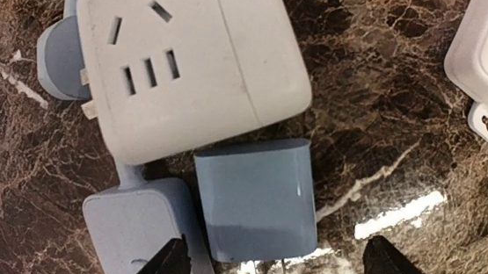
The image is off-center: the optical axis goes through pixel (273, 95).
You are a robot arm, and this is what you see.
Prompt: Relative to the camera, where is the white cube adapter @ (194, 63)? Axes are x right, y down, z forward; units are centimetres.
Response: (-1.9, -0.7, 7.0)

